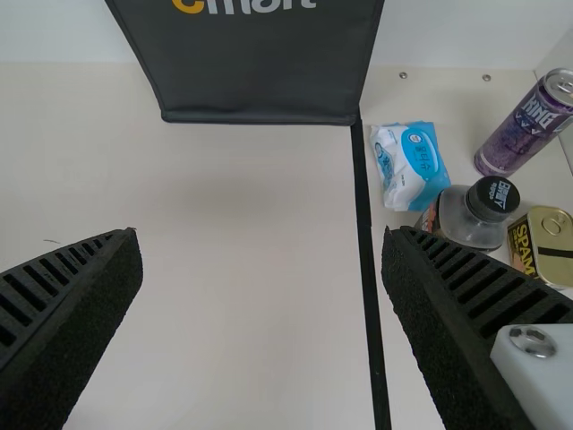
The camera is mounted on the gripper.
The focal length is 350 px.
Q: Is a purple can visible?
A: Yes.
